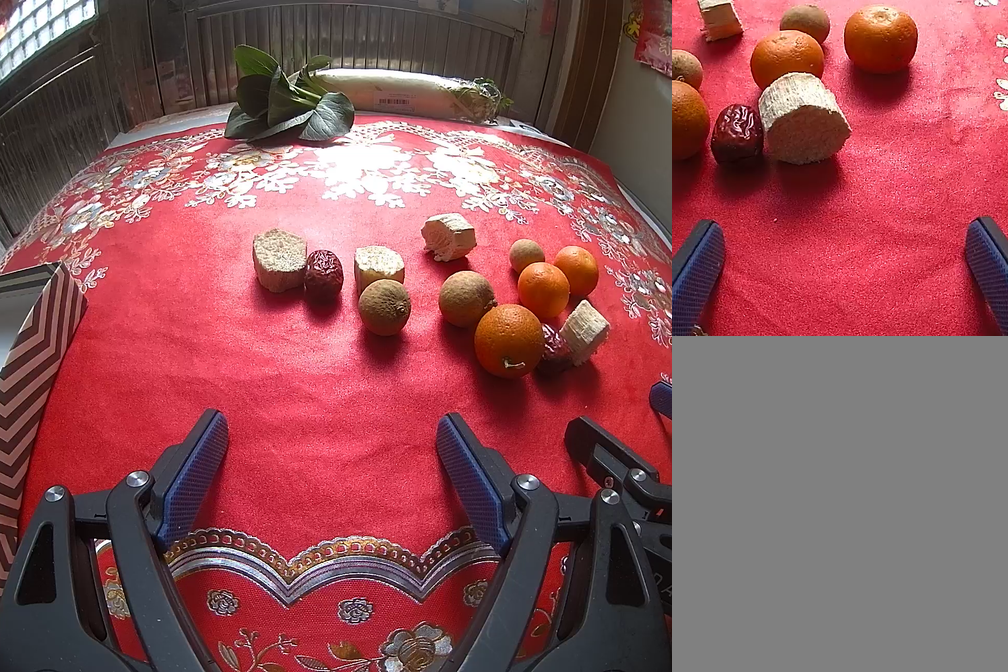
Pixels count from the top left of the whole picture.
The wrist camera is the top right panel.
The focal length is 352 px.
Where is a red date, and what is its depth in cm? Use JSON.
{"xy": [737, 134], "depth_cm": 13.0}
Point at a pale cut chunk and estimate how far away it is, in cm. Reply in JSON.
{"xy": [803, 120], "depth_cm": 12.2}
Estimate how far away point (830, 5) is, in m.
0.203
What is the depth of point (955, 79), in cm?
16.2
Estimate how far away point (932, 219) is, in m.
0.122
